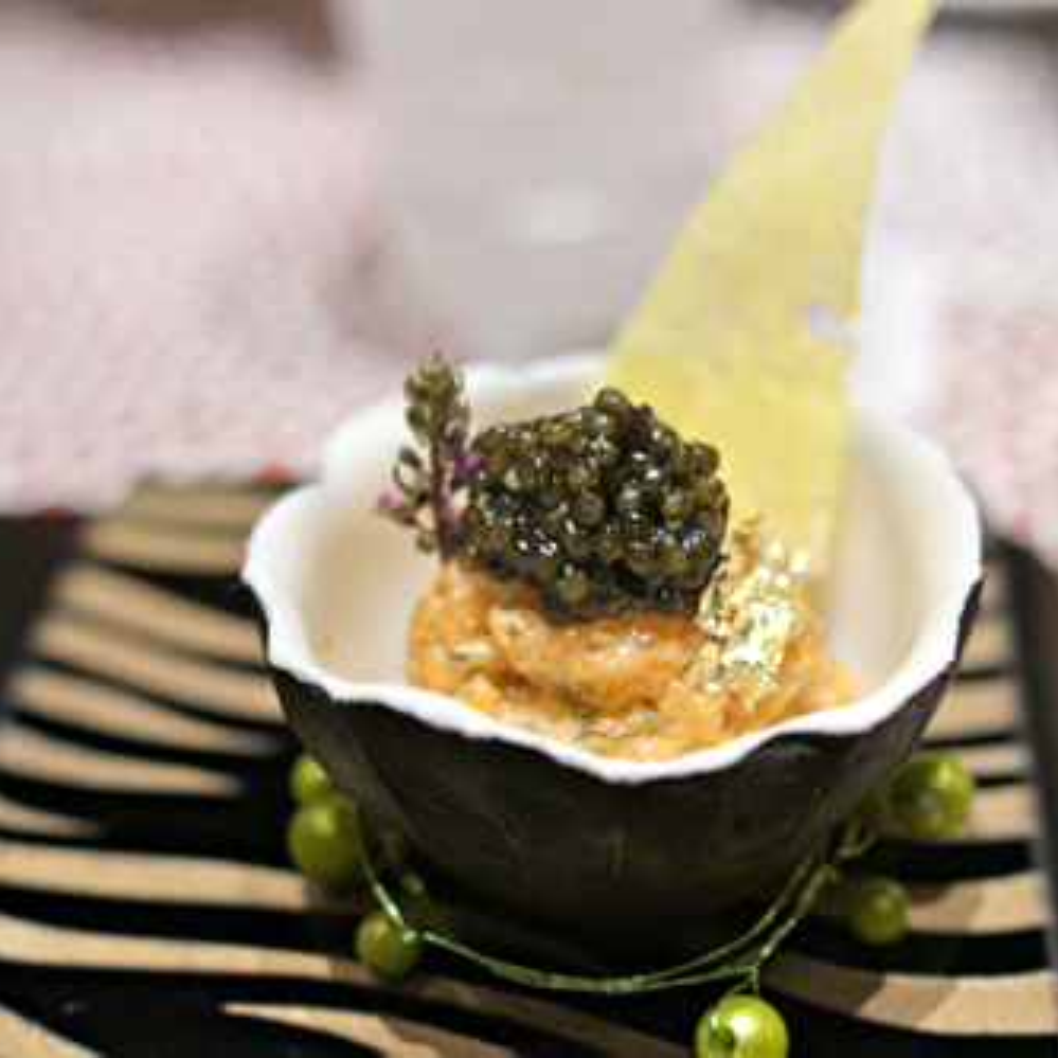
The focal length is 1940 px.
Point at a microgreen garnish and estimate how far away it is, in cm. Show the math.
Position in the image: (433, 462)
Edge pixels: (430, 548), (440, 354)
Apparent size = sqrt((440 - 430)^2 + (548 - 354)^2) = 194 px
Physical size: about 1.9 cm
Depth = focal length * physical size / apparent size = 1940 * 1.9 / 194 = 19.0 cm
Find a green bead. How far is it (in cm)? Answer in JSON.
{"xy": [741, 1030], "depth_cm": 17.6}
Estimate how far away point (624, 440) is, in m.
0.182
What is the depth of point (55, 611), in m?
0.231
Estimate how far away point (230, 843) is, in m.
0.203
